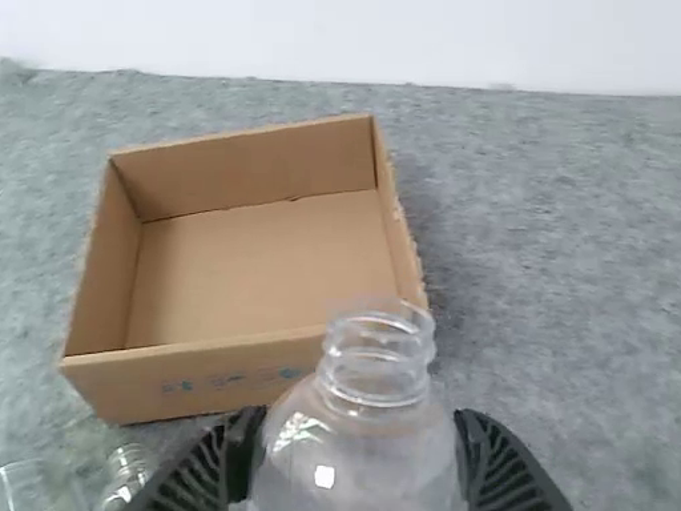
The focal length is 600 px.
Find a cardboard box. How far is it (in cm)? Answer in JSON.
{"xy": [232, 238], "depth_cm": 37.6}
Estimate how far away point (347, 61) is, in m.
0.491
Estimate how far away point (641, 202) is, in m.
0.357
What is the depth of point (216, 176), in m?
0.372
